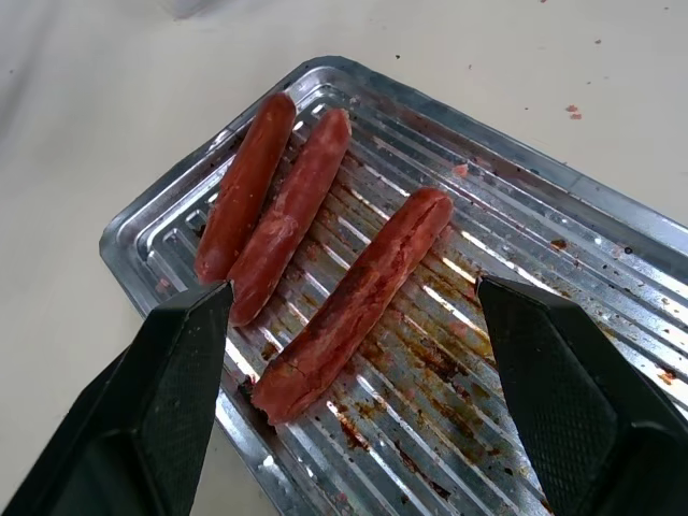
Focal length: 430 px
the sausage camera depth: 13cm.
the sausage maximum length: 9cm.
